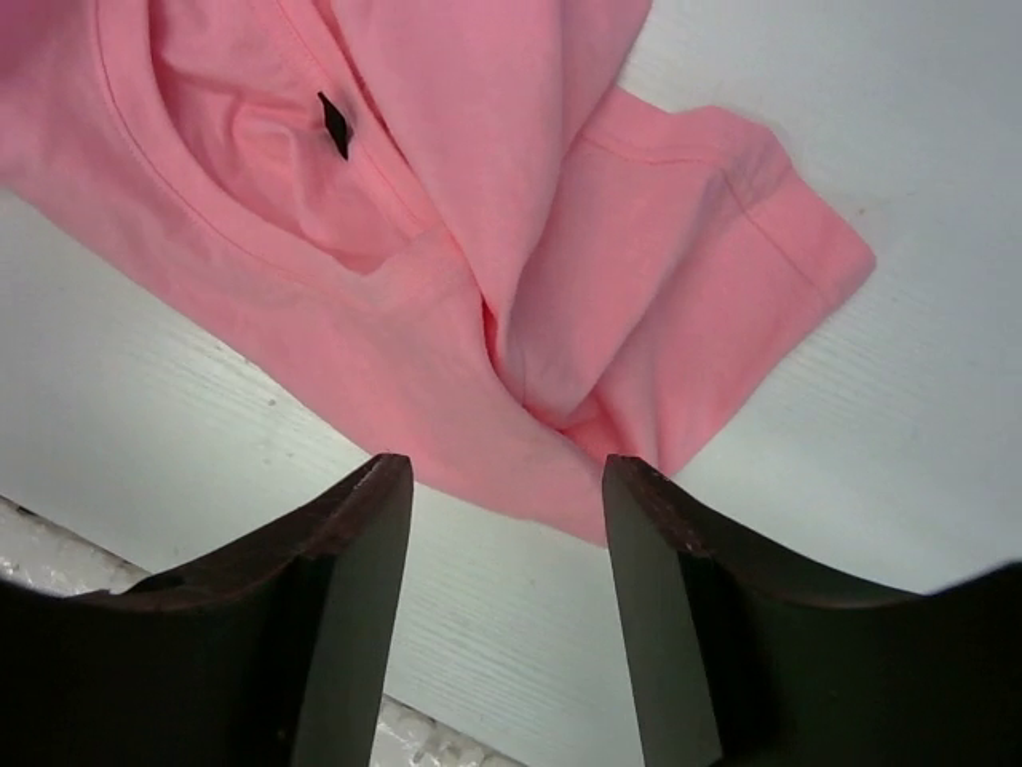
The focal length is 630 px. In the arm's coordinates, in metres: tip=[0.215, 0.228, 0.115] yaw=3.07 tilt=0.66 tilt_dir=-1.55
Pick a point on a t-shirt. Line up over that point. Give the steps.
T-shirt: at (505, 334)
Where the gripper would land: (522, 410)
Gap right in the image ≈ -0.004 m
Gap up in the image ≈ 0.026 m
Image right, in the arm's axes = (cos(yaw), sin(yaw)) = (cos(3.07), sin(3.07)) = (-0.997, 0.072)
Image up, in the arm's axes = (-sin(yaw), cos(yaw)) = (-0.072, -0.997)
Move = gap right × image right + gap up × image up = -0.004 × (-0.997, 0.072) + 0.026 × (-0.072, -0.997) = (0.002, -0.026) m
Goal = tip + move = (0.215, 0.228) + (0.002, -0.026) = (0.217, 0.202) m
Length of the move = √(0.002² + (-0.026)²) = 0.026 m
Lined up to begin with (within 0.02 m)? 0.026 ≥ 0.02, so no
